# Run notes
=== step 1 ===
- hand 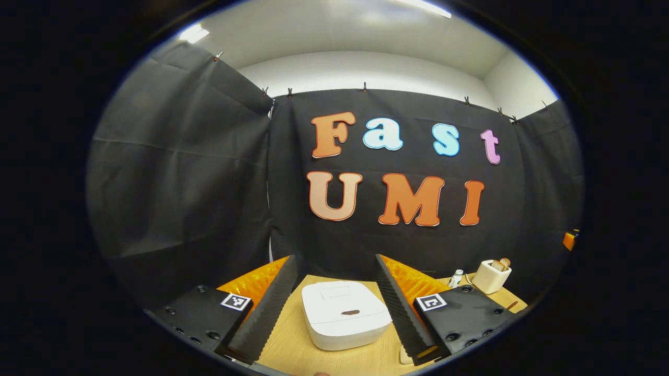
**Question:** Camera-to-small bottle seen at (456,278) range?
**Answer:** 46.4 centimeters

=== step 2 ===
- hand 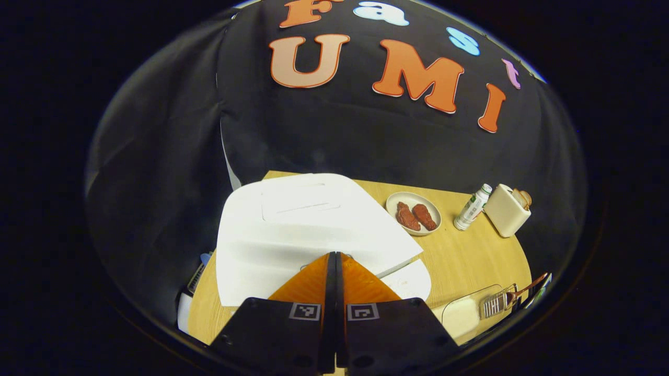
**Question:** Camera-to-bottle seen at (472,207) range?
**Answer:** 38.2 centimeters

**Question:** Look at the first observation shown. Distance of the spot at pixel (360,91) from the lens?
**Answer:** 96.6 centimeters

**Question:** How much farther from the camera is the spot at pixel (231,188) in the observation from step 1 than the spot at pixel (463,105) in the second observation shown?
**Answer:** 27.7 centimeters

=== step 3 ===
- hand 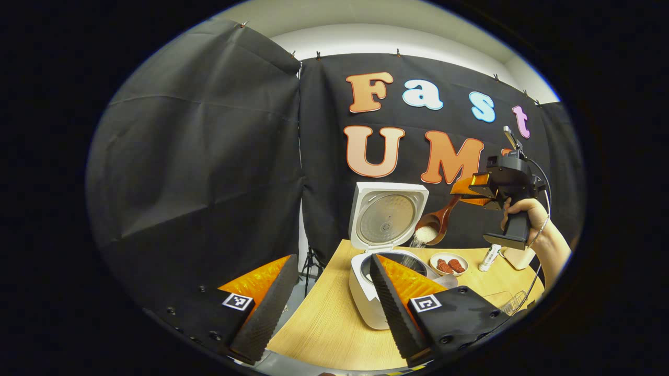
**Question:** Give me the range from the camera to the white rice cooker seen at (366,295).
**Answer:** 31.0 centimeters

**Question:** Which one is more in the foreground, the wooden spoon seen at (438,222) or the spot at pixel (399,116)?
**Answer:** the wooden spoon seen at (438,222)

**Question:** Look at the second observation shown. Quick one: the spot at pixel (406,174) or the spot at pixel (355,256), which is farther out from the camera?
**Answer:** the spot at pixel (406,174)

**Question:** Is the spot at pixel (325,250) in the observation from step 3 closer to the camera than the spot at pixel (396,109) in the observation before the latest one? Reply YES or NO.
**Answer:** NO

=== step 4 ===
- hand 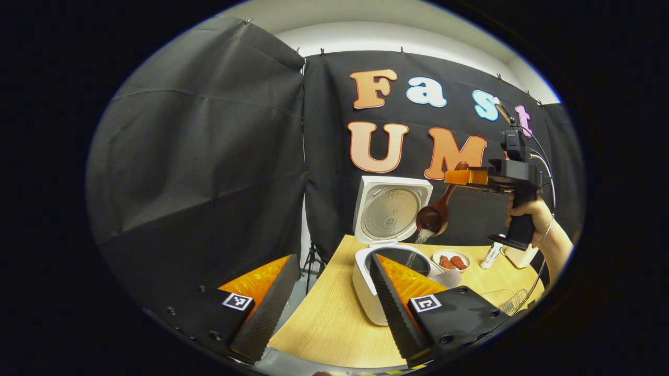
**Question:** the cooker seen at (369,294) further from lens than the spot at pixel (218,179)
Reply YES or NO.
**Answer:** NO

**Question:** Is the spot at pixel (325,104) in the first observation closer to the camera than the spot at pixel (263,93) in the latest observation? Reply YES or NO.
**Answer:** NO

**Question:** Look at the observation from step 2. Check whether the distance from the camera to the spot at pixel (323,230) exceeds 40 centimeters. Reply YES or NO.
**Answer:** NO

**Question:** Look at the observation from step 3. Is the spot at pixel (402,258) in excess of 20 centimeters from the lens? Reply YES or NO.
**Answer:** YES

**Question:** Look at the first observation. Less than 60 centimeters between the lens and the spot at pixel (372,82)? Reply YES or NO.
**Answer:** NO

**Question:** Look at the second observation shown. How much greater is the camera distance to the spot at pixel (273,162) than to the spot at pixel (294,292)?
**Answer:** 64.5 centimeters

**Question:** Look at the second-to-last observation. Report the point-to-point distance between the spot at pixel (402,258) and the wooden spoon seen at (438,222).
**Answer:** 23.3 centimeters

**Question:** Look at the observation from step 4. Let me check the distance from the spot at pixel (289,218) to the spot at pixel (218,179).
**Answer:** 48.9 centimeters

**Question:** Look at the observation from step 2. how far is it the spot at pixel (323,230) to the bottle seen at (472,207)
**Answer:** 47.7 centimeters

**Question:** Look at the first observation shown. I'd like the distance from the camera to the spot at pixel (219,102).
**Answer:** 59.1 centimeters

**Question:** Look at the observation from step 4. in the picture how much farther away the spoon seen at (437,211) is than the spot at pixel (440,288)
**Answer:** 21.9 centimeters

